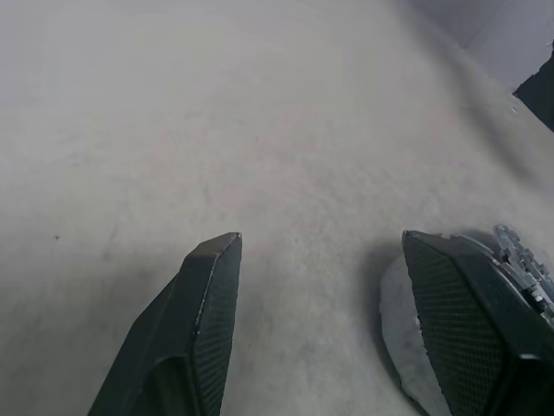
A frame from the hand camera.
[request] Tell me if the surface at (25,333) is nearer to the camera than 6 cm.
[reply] no
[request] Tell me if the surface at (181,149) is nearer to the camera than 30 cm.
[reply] yes
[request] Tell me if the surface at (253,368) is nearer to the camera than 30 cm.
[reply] yes
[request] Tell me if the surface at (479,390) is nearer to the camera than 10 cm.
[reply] yes
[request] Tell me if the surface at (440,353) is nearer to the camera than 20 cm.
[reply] yes
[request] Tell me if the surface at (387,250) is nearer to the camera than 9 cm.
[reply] no
